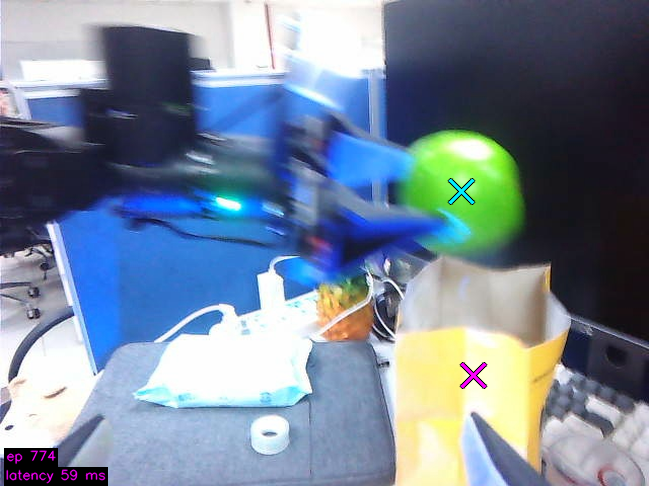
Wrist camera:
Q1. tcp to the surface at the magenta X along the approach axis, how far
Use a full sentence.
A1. For the fingertips to be even with the surface at the magenta X, the arm must advance 147 millimeters.

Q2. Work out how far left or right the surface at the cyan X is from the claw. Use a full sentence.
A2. The left/right displacement of the surface at the cyan X relative to the tool tip is 88 millimeters right.

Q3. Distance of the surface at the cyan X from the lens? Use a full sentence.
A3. The depth at the surface at the cyan X is 291 millimeters.

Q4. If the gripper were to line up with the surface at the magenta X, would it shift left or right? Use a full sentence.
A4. The surface at the magenta X is positioned to the gripper's right.

